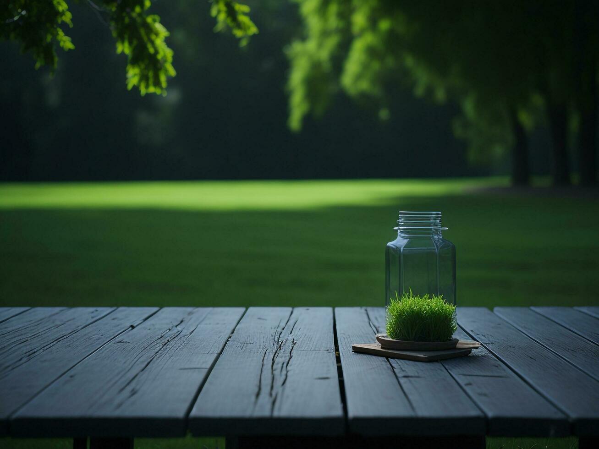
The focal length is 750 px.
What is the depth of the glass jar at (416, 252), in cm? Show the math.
Opposite edges: (420, 211), (420, 295)
Physical size: about 29.1 cm
Size in the image = 295 - 211 = 84 px
Distance from the camera = focal length * physical size / size in the image = 750 * 29.1 / 84 = 259.8 cm
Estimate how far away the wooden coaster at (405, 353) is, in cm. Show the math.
Opposite edges: (352, 350), (467, 355)
Physical size: about 34.1 cm
Size in the image = sqrt((467 - 352)^2 + (355 - 350)^2) = 115 px
Distance from the camera = focal length * physical size / size in the image = 750 * 34.1 / 115 = 222.4 cm
